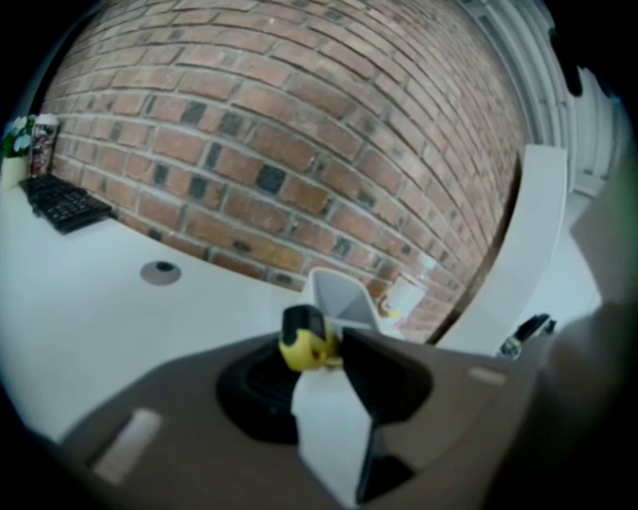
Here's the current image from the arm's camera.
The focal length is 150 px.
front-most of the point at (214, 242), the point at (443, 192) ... the point at (214, 242)
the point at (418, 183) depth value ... 286 millimetres
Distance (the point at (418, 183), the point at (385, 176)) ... 96 millimetres
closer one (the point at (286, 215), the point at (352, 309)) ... the point at (352, 309)
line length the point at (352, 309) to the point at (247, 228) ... 214 millimetres
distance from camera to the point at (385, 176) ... 263 millimetres
